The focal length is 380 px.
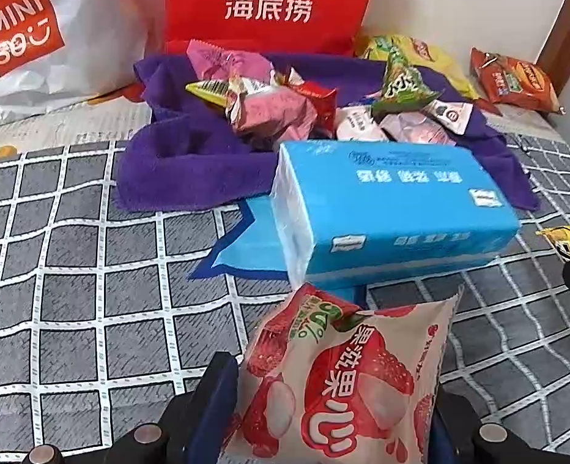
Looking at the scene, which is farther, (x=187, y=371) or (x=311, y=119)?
(x=311, y=119)

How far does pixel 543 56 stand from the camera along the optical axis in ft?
1.886

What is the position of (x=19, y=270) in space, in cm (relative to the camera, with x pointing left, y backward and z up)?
(18.4, -21.2, -2.1)

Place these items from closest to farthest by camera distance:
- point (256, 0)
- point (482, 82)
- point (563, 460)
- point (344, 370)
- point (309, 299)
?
point (563, 460)
point (344, 370)
point (309, 299)
point (256, 0)
point (482, 82)

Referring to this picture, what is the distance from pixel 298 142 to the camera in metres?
0.241

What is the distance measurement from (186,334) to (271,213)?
110 millimetres

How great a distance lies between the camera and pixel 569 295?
257 mm

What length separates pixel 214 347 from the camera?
0.199 m

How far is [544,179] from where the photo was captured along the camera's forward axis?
367 mm

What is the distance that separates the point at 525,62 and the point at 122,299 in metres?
0.734

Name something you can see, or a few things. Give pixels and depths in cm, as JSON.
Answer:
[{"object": "purple towel", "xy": [197, 164], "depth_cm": 24.7}, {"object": "blue tissue pack", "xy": [399, 213], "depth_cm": 20.9}, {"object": "strawberry snack packet", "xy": [344, 390], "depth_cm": 9.4}, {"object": "checked bedcover", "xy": [20, 299], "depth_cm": 19.7}]

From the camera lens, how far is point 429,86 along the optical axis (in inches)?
16.51

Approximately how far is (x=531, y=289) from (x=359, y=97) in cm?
28.4

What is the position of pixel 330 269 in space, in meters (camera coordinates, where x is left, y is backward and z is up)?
(-0.026, -0.214, -0.021)

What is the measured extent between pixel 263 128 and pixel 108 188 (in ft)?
0.415

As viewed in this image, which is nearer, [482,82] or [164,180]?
[164,180]

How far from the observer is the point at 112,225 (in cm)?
25.0

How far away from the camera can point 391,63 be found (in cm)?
33.5
